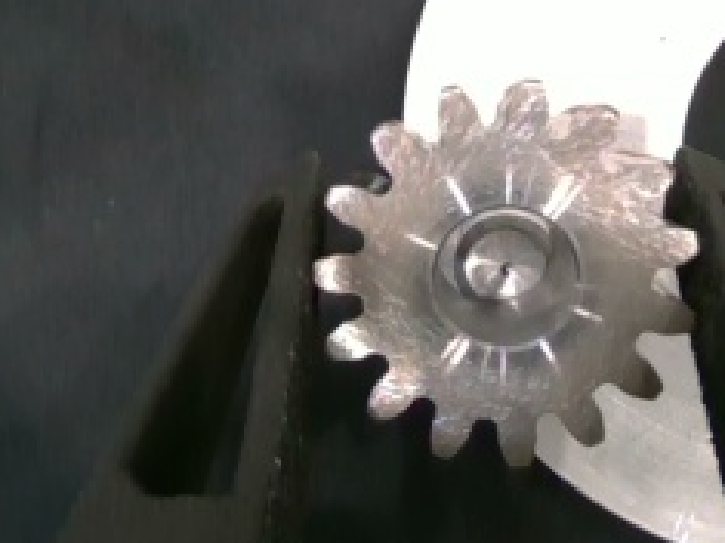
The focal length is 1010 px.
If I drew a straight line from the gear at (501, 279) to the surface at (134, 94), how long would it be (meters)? Roughly 0.09m in a straight line.
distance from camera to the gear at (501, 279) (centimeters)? I'd estimate 11cm.
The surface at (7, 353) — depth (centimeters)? That's 18cm.
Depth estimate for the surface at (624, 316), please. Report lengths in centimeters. Around 11cm.
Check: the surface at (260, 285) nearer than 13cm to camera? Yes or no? Yes
